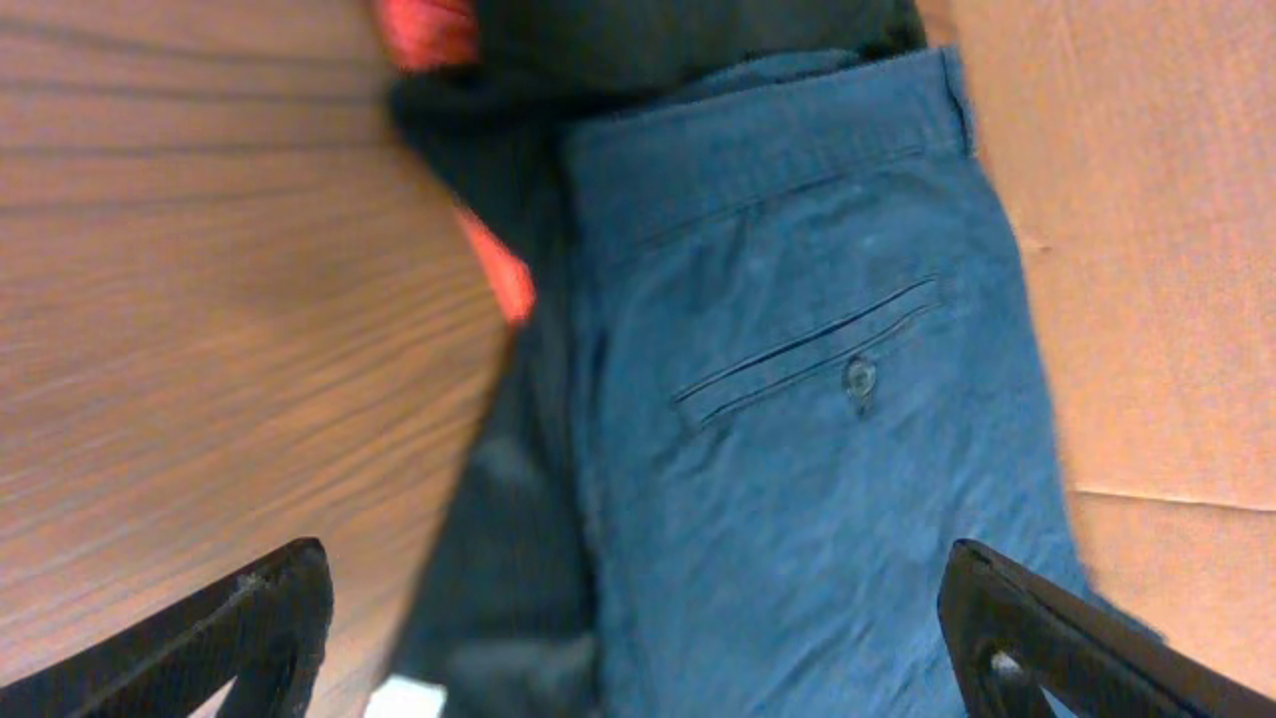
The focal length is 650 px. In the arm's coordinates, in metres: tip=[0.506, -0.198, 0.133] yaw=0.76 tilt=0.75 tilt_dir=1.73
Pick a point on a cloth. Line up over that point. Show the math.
Cloth: pixel (812, 437)
Spot straight below the gripper: (438, 519)
Gap right in the image ≈ 0.132 m
Gap up in the image ≈ 0.030 m
Image right, in the arm's axes = (cos(yaw), sin(yaw)) = (cos(0.76), sin(0.76)) = (0.725, 0.689)
Image up, in the arm's axes = (-sin(yaw), cos(yaw)) = (-0.689, 0.725)
Move = gap right × image right + gap up × image up = 0.132 × (0.725, 0.689) + 0.030 × (-0.689, 0.725) = (0.075, 0.113) m
New position = tip + move = (0.506, -0.198) + (0.075, 0.113) = (0.581, -0.085) m
Length of the move = √(0.075² + 0.113²) = 0.136 m
Already lined up (within 0.02 m)? 0.136 ≥ 0.02, so no
